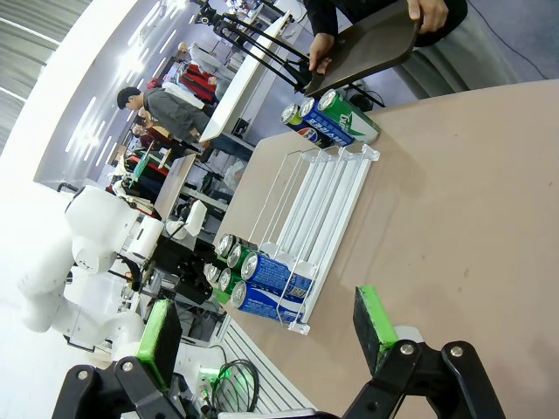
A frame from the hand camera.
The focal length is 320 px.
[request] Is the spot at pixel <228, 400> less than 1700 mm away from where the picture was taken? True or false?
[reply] true
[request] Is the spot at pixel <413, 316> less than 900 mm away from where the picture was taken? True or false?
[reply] true
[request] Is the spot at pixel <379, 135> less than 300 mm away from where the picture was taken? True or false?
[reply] false
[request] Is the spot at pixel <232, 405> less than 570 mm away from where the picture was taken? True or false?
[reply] false
